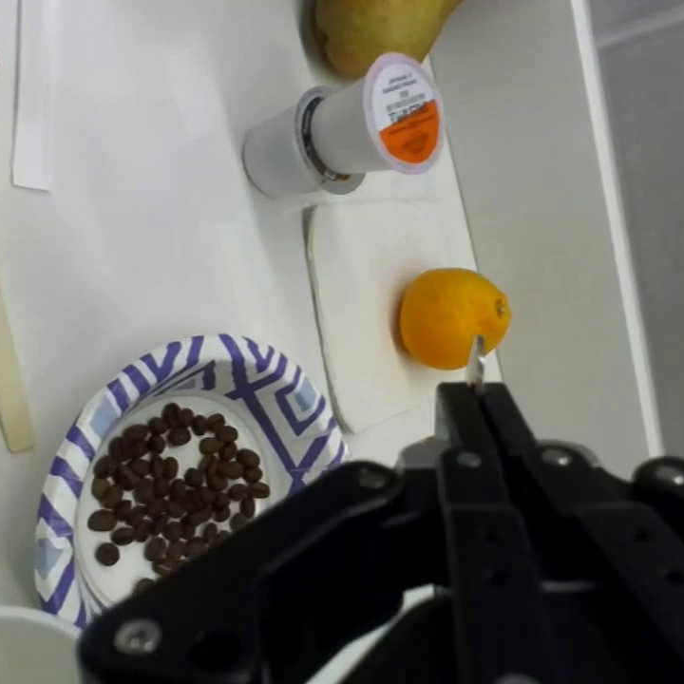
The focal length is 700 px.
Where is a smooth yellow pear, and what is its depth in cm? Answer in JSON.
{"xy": [364, 27], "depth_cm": 35.8}
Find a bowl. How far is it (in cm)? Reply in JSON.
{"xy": [219, 373], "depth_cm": 30.1}
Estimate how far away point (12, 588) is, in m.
0.263
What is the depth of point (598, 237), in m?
0.422
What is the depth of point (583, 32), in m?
0.403
